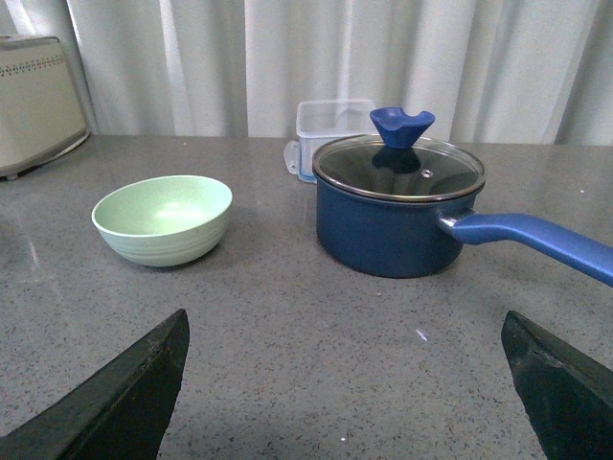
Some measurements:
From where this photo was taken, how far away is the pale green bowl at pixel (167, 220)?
43.1 cm.
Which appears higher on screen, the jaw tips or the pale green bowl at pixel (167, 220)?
The pale green bowl at pixel (167, 220).
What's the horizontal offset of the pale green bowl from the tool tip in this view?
16.7 cm left.
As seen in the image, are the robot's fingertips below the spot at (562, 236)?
Yes.
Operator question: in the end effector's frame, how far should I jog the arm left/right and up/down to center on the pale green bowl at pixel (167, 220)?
16.7 cm left and 13.3 cm down.
